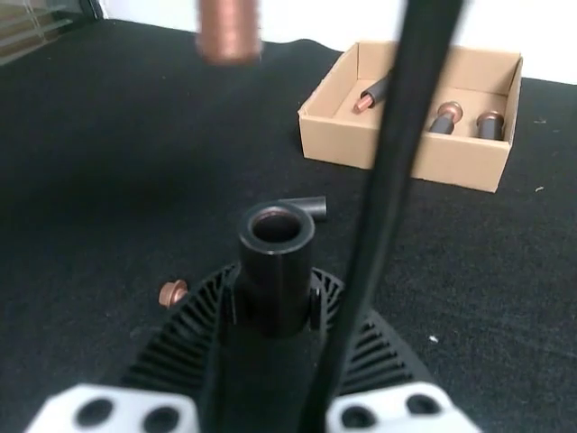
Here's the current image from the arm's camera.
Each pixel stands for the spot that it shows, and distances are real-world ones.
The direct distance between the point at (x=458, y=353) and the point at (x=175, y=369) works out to 16.0 cm.
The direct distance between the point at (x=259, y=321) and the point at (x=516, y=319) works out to 16.0 cm.
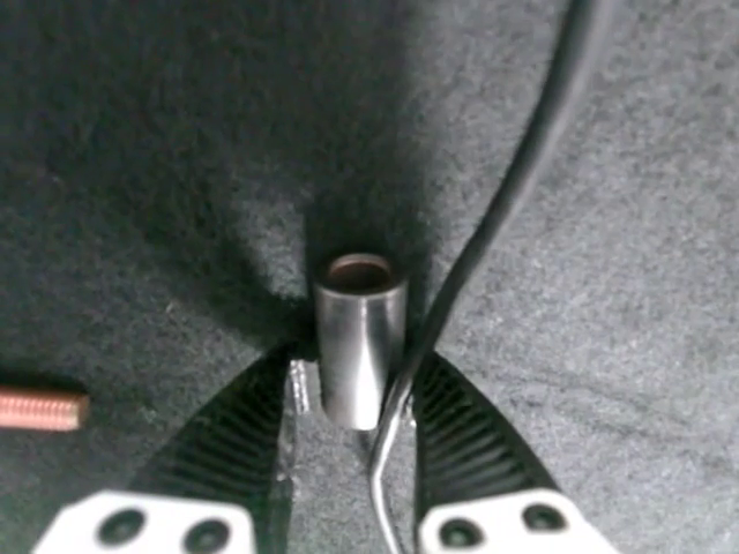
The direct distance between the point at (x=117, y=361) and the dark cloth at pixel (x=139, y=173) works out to 5.8 cm.
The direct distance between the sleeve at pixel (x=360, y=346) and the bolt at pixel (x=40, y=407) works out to 9.9 cm.
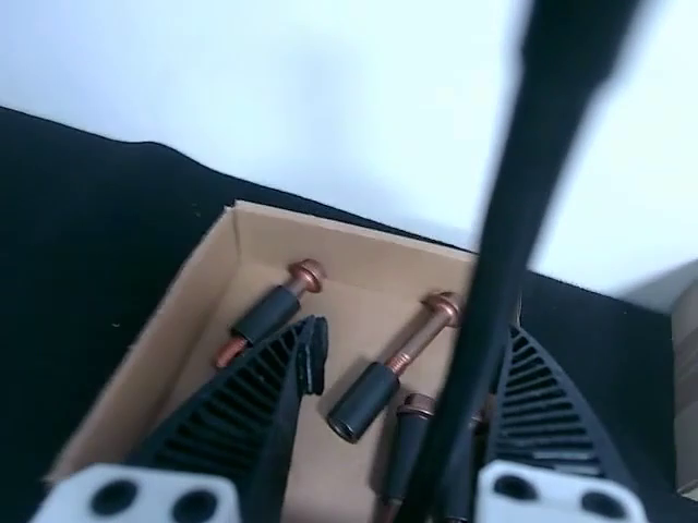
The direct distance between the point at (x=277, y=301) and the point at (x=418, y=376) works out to 8.2 cm.
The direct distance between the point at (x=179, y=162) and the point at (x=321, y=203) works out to 9.8 cm.
